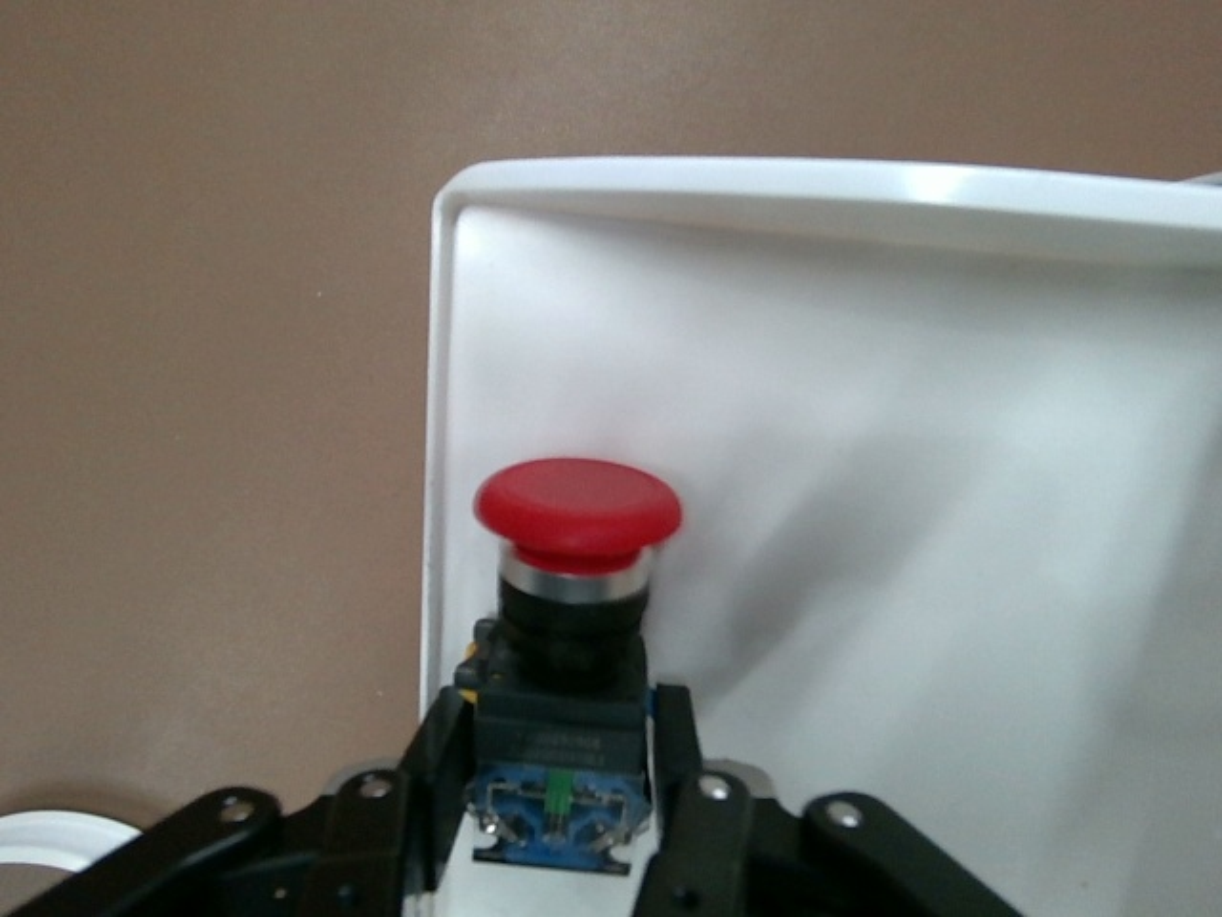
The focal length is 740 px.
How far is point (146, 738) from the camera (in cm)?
34.2
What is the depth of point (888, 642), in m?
0.160
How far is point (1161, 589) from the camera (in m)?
0.146
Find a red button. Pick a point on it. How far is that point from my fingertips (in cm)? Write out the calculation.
Where the fingertips would meet: pixel (567, 730), depth: about 16.4 cm
Red button: pixel (579, 516), depth: about 13.2 cm
Ahead = object depth - fingertip depth = 13.2 - 16.4 = -3.2 cm
Right of the fingertips: about 0.4 cm
Down from the fingertips: about -5.0 cm
Total distance = sqrt(ahead^2 + right^2 + down^2) = sqrt((-3.2)^2 + 0.4^2 + (-5.0)^2) = 5.9 cm
